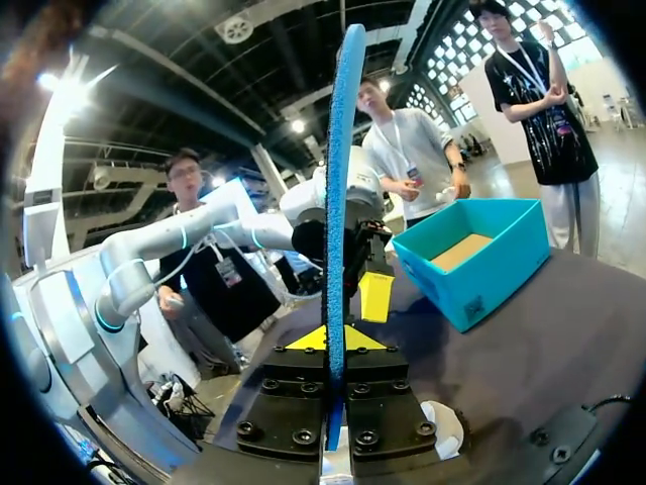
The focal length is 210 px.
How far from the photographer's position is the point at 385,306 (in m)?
0.17

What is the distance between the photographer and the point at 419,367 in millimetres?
324

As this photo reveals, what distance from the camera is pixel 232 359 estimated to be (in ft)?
7.20

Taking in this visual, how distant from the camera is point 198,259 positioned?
0.76m

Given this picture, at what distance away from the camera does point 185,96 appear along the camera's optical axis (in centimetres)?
260.1

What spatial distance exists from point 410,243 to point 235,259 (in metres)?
0.73

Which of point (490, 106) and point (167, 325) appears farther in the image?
point (490, 106)

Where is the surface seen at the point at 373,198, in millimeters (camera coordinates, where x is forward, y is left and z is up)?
(308, -54, 74)

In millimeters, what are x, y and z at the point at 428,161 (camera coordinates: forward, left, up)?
(973, -475, 456)

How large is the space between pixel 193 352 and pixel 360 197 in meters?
3.26

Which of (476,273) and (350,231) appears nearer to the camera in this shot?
(350,231)

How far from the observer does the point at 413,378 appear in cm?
30.7

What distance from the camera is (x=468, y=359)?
27.2 centimetres

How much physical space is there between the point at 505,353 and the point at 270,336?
825mm

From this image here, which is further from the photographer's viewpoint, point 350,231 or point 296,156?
point 296,156

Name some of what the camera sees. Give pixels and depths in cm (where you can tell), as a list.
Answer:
- teal shoebox (474, 254)
- insole (338, 202): 7.3 cm

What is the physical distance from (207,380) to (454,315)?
3389mm

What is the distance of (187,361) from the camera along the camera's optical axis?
2203 millimetres
